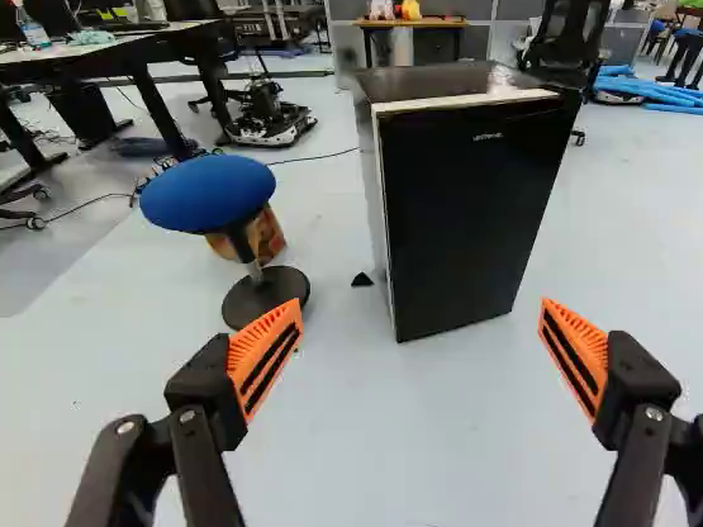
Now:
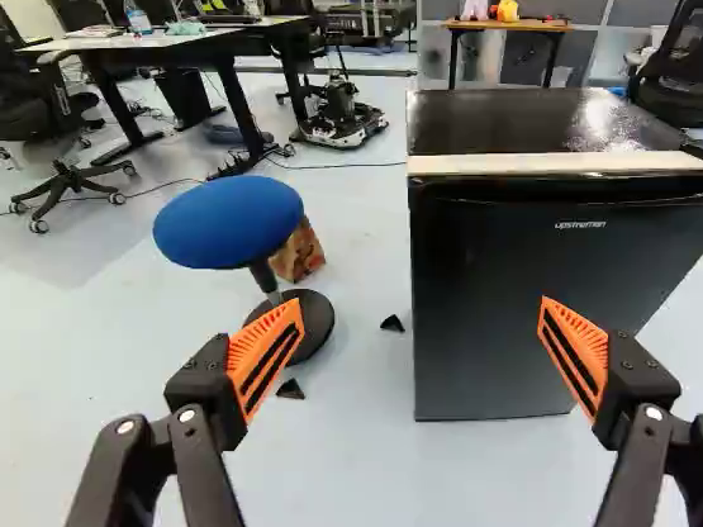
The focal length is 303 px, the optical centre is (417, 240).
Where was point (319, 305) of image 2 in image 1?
[294, 277]
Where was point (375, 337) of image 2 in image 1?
[348, 294]
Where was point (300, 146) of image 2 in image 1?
[230, 149]
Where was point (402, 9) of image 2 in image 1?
[306, 11]
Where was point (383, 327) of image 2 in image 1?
[353, 285]
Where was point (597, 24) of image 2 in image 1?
[488, 19]
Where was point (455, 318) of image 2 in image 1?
[418, 227]
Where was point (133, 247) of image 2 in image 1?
[72, 265]
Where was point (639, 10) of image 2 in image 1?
[518, 5]
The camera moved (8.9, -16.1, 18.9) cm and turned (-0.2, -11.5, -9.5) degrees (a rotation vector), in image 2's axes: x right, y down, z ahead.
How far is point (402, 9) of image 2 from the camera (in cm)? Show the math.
In image 1: (306, 11)
Lens distortion: small
Corrected for the turn = (306, 11) rotated by (0.2, 11.5, 9.5) degrees = (408, 9)
Disparity in x = 408 − 402 = 6 px, too small to triangulate
Depth by eye ≈ 458.4 cm
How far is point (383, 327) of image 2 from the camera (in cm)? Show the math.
In image 1: (353, 285)
Lens distortion: small
Corrected for the turn = (353, 285) rotated by (0.2, 11.5, 9.5) degrees = (408, 277)
Disparity in y = 277 − 327 = -50 px
Pixels from centre = 277 − 240 = 37 px
Depth = (focal length × move down − pixels from centre × move ahead) ÷ disparity = (303 × (-16.1) − 37 × 18.9) ÷ (-50) = (-4878.3 − 699.3) ÷ (-50) = -5577.6 ÷ (-50) = 111.6 cm
